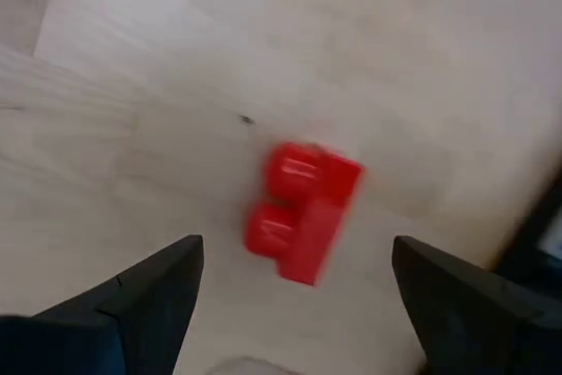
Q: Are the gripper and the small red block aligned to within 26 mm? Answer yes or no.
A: Yes.
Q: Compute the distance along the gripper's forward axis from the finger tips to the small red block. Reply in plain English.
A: 50 mm along the approach axis.
